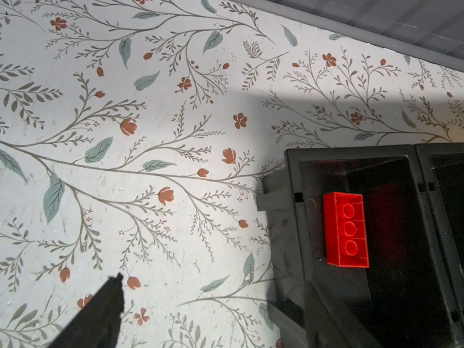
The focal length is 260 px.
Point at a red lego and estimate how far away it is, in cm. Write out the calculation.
Location: (342, 205)
Endpoints: (325, 231), (365, 229)
Size in pixels = √((365 - 325)² + (231 - 229)²) = 40 px
True size ≈ 3.8 cm
Depth = focal length · true size / size in pixels = 260 · 3.8 / 40 = 24.7 cm
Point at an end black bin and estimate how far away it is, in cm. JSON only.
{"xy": [399, 297], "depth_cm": 22.8}
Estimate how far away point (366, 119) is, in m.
0.317
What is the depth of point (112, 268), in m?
0.226
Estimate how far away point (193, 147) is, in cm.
26.7
